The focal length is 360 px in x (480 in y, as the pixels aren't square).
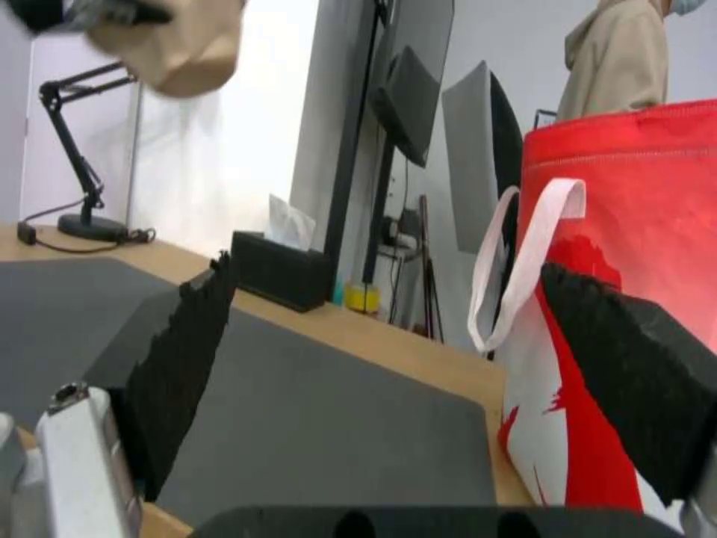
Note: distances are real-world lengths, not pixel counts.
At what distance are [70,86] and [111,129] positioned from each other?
0.22 metres

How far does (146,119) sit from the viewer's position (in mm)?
1176

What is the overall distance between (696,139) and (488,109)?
154.7 centimetres

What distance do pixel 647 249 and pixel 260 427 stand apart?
0.37 metres

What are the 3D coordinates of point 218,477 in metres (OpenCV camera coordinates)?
(-0.126, 0.141, 0.332)

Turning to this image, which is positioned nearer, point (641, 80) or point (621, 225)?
point (621, 225)

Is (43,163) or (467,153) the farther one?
(467,153)

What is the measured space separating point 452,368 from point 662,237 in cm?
52.6

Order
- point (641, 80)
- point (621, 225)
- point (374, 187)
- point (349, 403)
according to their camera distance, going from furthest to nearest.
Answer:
point (374, 187), point (641, 80), point (349, 403), point (621, 225)

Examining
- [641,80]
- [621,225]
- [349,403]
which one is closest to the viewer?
[621,225]

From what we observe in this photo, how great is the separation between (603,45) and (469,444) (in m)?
1.04

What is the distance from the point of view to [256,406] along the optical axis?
17.29 inches

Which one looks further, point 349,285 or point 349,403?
point 349,285

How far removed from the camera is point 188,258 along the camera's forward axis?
101.4 centimetres

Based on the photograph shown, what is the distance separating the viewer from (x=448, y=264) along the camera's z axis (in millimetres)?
3203

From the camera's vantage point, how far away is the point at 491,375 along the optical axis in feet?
2.47

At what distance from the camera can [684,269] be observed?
0.747ft

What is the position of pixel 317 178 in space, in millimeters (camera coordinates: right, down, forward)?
(-127, -215, 1145)

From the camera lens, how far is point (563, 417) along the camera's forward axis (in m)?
0.29

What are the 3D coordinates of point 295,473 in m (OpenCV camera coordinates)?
(-0.061, 0.150, 0.361)

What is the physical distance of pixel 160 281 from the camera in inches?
29.51

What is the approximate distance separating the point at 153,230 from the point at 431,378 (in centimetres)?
89.4

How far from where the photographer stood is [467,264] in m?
3.12
